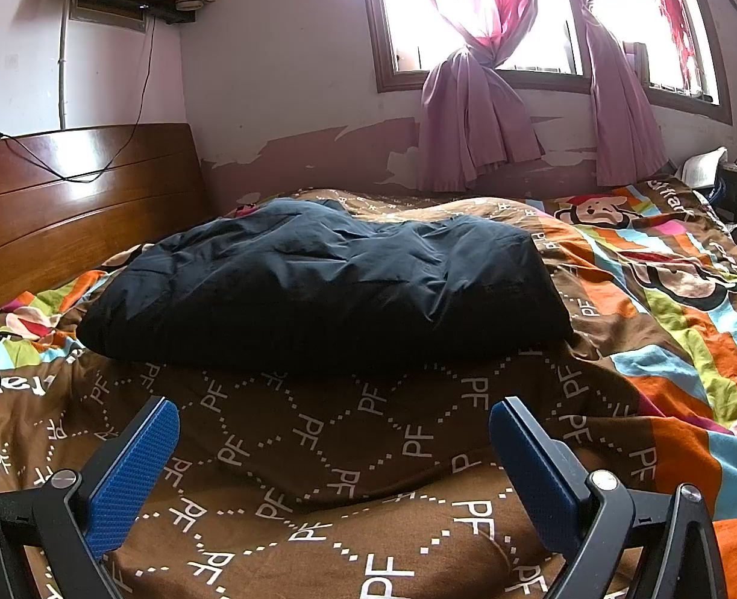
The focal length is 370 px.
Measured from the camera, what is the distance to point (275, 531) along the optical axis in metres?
0.22

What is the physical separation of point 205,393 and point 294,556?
230 mm

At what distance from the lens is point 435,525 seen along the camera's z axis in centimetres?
19.1

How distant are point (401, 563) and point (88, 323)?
41.1cm

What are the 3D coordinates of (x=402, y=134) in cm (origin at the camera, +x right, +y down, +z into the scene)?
(14.8, -65.3, 137.2)

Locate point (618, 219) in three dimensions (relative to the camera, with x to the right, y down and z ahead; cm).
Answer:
(83.3, -25.6, 100.0)

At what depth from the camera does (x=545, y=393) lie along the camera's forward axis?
318mm

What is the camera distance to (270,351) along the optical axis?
345 millimetres

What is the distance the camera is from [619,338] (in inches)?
13.48

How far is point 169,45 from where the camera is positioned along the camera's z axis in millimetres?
1254

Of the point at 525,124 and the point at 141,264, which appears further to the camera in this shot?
the point at 525,124

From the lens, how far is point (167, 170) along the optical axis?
1.28m

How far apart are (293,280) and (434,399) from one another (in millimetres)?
174

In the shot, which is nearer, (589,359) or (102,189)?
(589,359)

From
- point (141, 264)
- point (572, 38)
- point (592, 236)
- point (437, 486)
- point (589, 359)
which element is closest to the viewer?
point (437, 486)

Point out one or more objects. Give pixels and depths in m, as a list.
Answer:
- puffy black garment [328, 291]: 0.332 m

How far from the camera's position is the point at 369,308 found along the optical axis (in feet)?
1.07

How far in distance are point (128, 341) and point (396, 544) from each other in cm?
34.2
